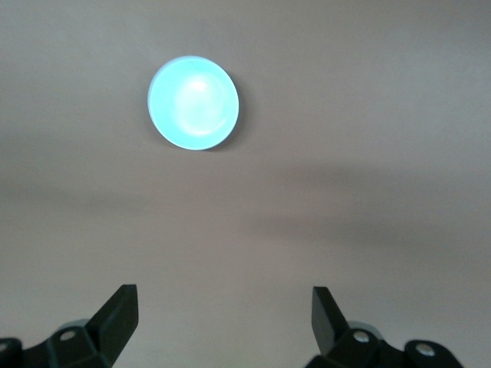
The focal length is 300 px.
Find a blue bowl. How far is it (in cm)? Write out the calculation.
Position in the image: (193, 99)
Endpoints: (159, 69), (226, 136)
Size in pixels = sqrt((226 - 159)^2 + (136 - 69)^2) = 95 px
Real size: about 12.4 cm
Distance from the camera = focal length * real size / size in pixels = 300 * 12.4 / 95 = 39.2 cm
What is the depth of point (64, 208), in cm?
47.5
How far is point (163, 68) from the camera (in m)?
0.391
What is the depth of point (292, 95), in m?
0.426
